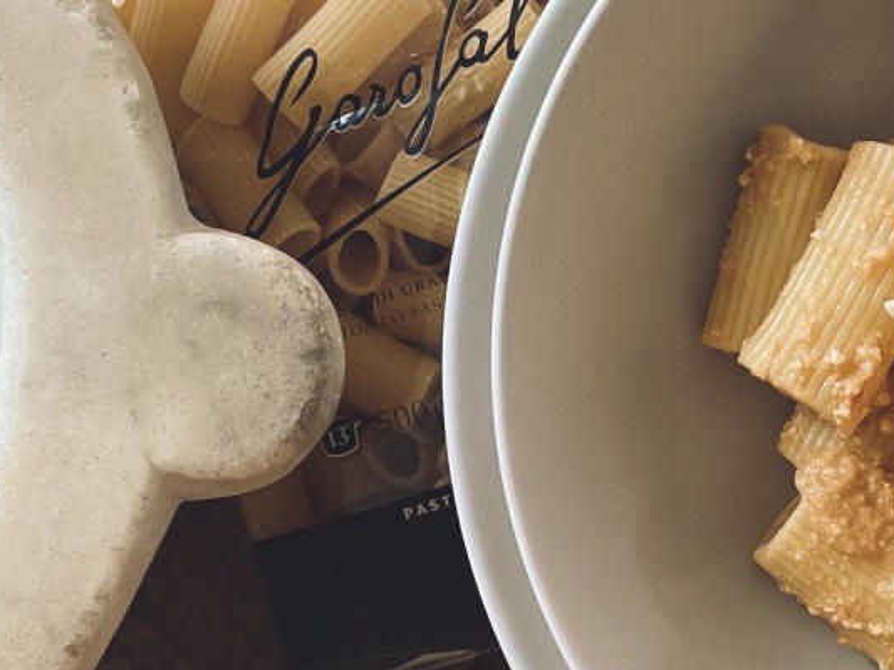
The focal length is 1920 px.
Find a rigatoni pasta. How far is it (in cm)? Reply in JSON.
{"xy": [769, 229], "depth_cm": 32.4}
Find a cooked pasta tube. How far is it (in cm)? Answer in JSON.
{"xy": [854, 282], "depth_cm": 31.2}
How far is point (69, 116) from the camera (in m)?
0.312
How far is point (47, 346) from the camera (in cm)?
31.0
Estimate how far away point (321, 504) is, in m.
0.425
